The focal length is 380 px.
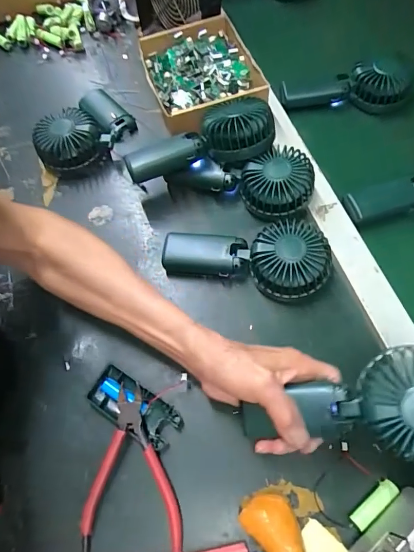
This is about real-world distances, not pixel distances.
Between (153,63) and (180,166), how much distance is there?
0.672 ft

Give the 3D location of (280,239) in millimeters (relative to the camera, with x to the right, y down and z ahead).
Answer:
(79, -39, 411)

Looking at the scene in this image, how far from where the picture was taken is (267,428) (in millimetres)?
324

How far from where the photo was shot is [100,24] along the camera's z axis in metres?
0.619

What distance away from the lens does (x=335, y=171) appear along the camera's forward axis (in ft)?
2.132

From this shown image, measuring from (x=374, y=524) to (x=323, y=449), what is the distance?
0.231ft

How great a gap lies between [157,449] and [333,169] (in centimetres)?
51.9

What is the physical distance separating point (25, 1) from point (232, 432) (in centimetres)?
75.5

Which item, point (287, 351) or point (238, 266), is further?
point (238, 266)

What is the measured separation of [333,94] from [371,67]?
57mm

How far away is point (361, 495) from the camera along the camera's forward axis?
337mm

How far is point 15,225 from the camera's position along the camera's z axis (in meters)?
0.364

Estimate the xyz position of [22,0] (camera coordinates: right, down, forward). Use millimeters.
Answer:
(-300, -448, 641)

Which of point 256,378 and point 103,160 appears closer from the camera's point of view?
point 256,378

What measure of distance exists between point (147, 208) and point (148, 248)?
2.43 inches

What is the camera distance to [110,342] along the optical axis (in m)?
0.416

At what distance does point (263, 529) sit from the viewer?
0.312 m

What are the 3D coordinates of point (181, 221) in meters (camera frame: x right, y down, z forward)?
(-0.032, -0.070, 0.493)

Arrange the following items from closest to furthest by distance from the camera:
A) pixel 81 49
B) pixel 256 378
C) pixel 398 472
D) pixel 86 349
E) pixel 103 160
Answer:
pixel 256 378 → pixel 398 472 → pixel 86 349 → pixel 103 160 → pixel 81 49

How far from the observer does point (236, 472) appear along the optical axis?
0.527m

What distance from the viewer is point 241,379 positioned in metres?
0.310

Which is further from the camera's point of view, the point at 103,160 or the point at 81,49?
the point at 81,49

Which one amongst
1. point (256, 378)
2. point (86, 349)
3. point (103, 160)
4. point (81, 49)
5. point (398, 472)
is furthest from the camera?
point (81, 49)
